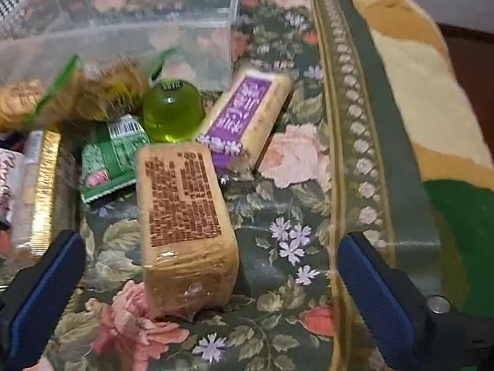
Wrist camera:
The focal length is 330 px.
Prompt: longest dimension the wrapped tan block at (185, 216)
In millimeters, please. Return JSON.
Response: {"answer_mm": 99}

Prompt: The wrapped tan block at (185, 216): how wide (millimeters)? Return JSON.
Response: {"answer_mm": 44}

Prompt: distance camera the floral-clothed table at (273, 328)
In millimeters, please. Return JSON.
Response: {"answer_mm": 163}

Prompt: Depth to the wrapped tan block at (185, 216), please. In millimeters, please. Return JSON.
Response: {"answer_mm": 159}

